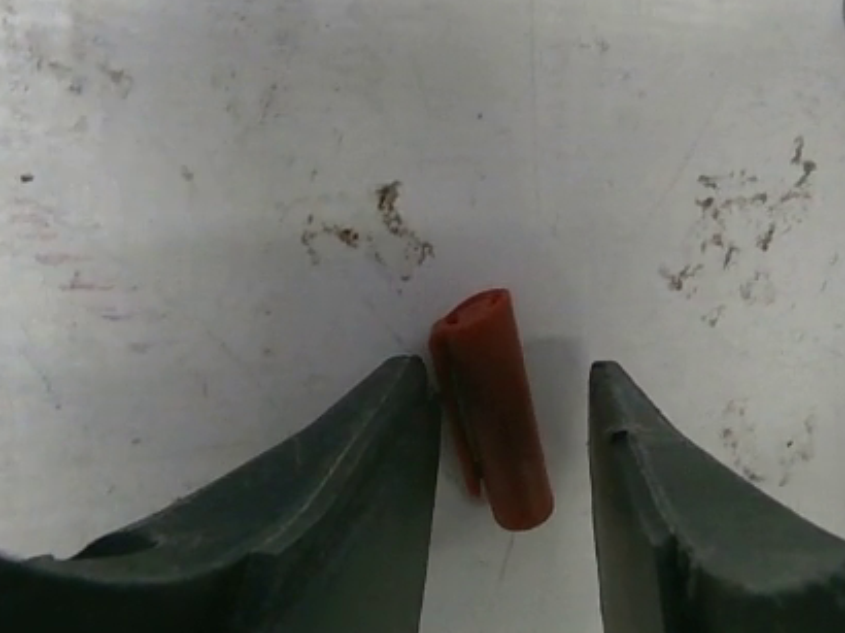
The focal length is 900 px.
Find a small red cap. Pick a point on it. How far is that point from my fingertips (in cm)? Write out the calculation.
Where the fingertips would meet: pixel (504, 376), depth ≈ 14.9 cm
Small red cap: pixel (477, 345), depth ≈ 14.8 cm
Forward = object depth - fingertip depth = 14.8 - 14.9 = -0.1 cm
Right of the fingertips ≈ -0.5 cm
Down from the fingertips ≈ -0.5 cm
Distance = √(forward² + right² + down²) = √((-0.1)² + (-0.5)² + (-0.5)²) = 0.7 cm
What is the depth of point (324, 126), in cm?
13.8
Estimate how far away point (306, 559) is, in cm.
8.1
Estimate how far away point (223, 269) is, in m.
0.137
